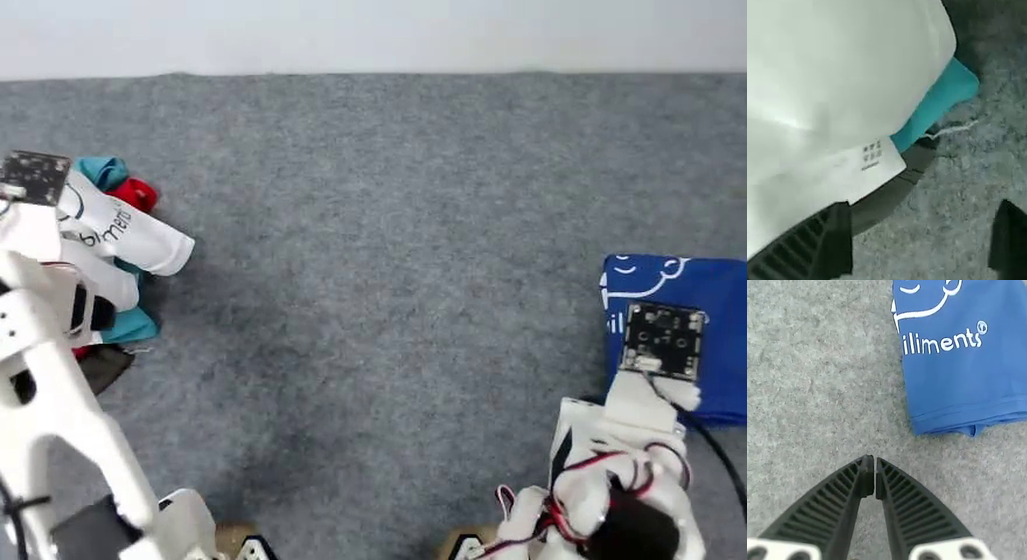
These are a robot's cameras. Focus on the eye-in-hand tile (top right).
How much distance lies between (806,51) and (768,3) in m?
0.015

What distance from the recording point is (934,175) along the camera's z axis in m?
0.232

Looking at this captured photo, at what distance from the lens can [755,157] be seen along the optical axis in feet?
0.374

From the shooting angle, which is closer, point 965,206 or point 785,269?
point 785,269

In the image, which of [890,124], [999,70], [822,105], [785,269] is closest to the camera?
[785,269]

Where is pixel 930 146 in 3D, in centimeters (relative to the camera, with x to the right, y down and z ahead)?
(2.1, 0.3, 22.5)

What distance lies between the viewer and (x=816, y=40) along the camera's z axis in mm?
124

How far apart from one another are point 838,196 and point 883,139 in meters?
0.026

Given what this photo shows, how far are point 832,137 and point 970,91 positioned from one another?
92mm

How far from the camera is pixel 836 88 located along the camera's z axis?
0.129m

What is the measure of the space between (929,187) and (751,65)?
138 millimetres

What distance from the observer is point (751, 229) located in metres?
0.135

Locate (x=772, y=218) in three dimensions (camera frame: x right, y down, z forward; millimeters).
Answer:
(-34, 23, 138)

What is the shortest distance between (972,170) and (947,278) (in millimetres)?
57

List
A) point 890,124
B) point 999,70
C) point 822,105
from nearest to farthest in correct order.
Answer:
1. point 822,105
2. point 890,124
3. point 999,70

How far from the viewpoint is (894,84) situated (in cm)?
14.7

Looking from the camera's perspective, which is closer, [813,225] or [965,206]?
[813,225]

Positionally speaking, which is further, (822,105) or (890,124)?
(890,124)

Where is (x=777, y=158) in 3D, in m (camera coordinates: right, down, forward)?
(-0.028, 0.005, 0.119)

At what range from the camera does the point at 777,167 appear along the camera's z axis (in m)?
0.120

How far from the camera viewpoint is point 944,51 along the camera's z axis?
0.580 ft

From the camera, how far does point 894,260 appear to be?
0.790ft
